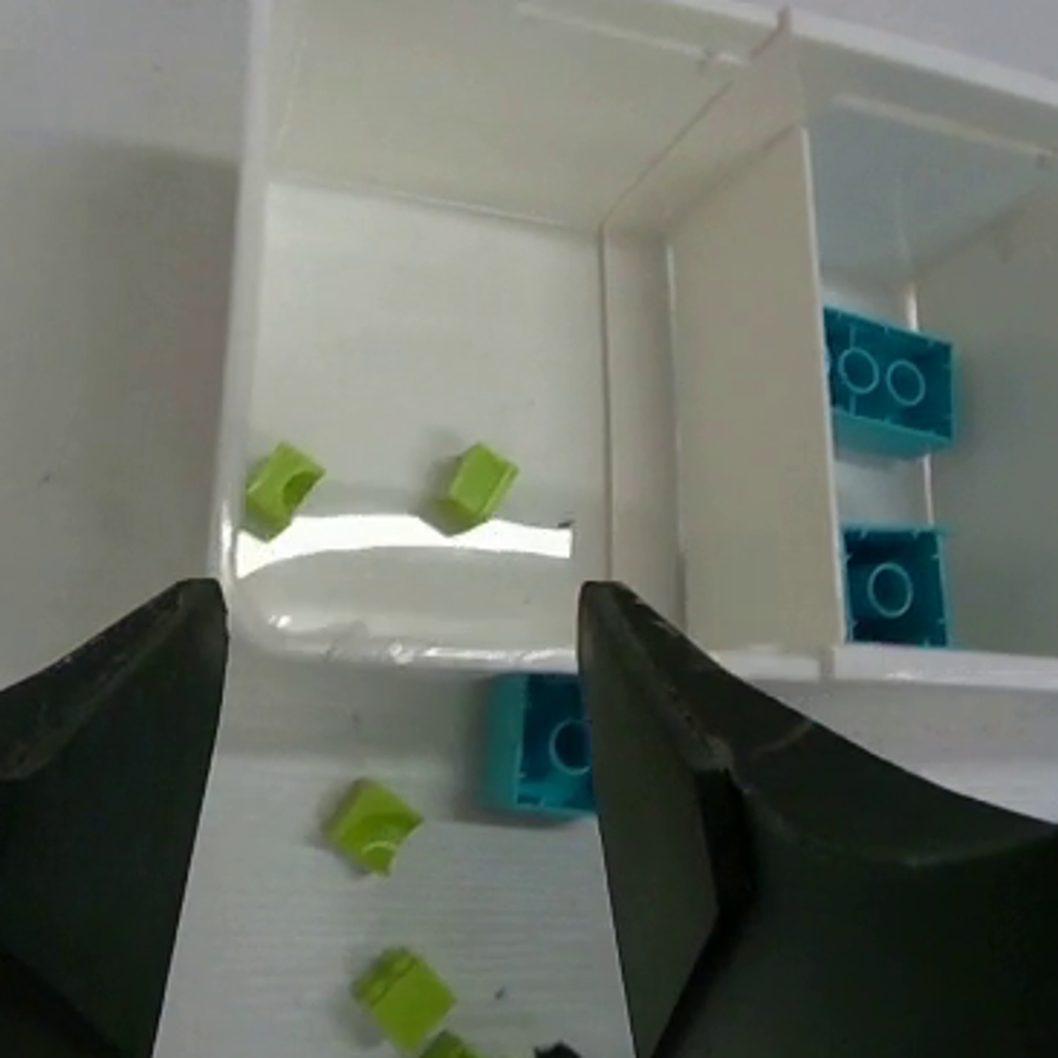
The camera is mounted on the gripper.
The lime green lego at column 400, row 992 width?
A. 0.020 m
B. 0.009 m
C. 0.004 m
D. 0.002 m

A

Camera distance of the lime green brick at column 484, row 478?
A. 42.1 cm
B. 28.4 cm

B

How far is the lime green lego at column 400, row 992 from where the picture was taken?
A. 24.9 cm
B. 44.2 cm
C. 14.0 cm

A

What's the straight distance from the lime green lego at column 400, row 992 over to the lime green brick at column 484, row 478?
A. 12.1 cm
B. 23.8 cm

A

